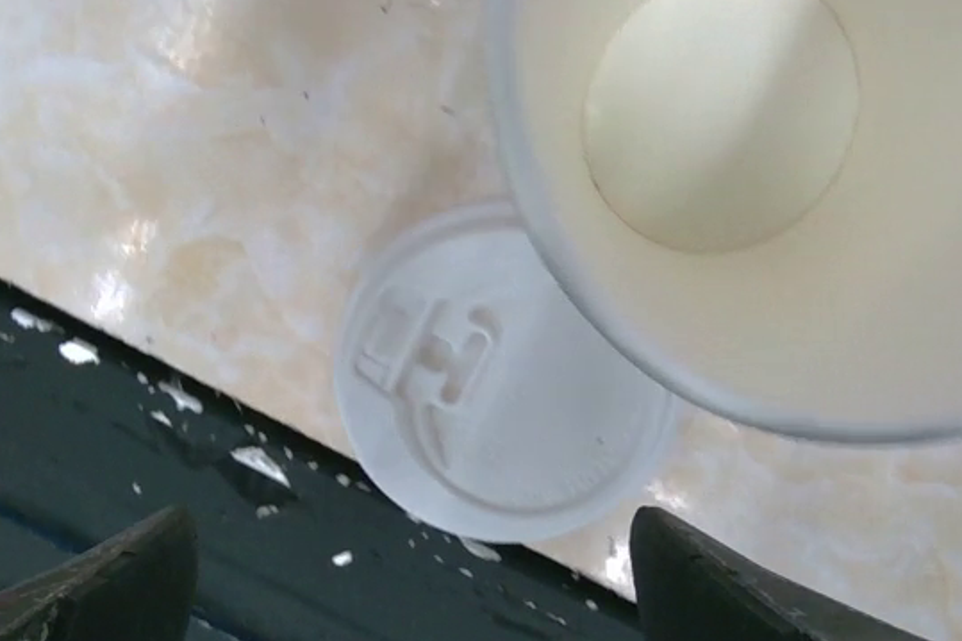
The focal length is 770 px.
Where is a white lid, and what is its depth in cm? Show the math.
Location: (509, 425)
Edges: (369, 261), (594, 519)
Apparent span = √((594 - 369)² + (519 - 261)²) = 342 px
Physical span ≈ 9.2 cm
Distance = focal length · physical span / apparent span = 770 · 9.2 / 342 = 20.7 cm
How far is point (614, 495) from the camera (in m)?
0.209
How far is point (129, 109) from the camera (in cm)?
19.9
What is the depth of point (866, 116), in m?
0.174
